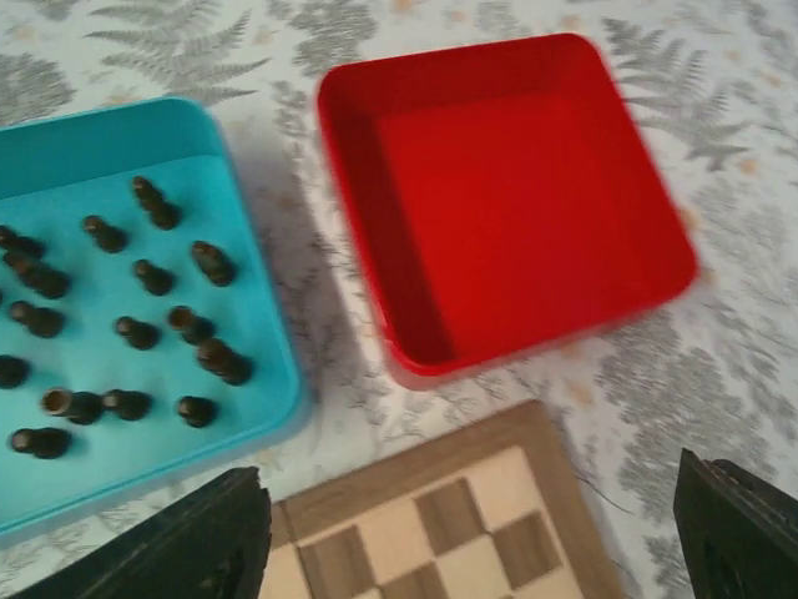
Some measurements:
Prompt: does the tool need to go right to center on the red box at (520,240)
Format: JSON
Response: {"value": true}

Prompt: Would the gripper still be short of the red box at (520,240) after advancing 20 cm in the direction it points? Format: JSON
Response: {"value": true}

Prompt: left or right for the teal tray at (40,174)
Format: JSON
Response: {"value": "left"}

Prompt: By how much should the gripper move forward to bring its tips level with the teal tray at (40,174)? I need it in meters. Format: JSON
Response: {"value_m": 0.21}

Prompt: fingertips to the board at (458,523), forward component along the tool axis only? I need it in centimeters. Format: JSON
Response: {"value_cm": 12}

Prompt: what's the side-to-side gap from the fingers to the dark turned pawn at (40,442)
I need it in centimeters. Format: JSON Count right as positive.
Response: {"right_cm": -21}

